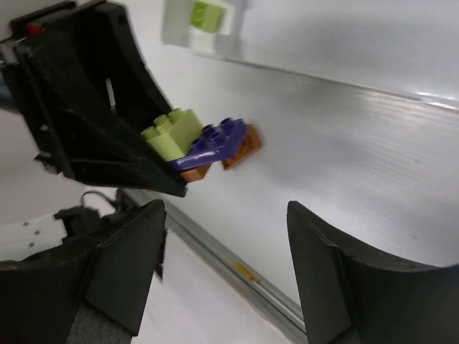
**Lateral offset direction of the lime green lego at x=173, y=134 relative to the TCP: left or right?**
left

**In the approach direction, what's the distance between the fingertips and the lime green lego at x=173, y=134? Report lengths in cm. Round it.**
5 cm

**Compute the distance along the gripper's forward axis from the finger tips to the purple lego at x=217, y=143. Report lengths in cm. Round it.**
4 cm

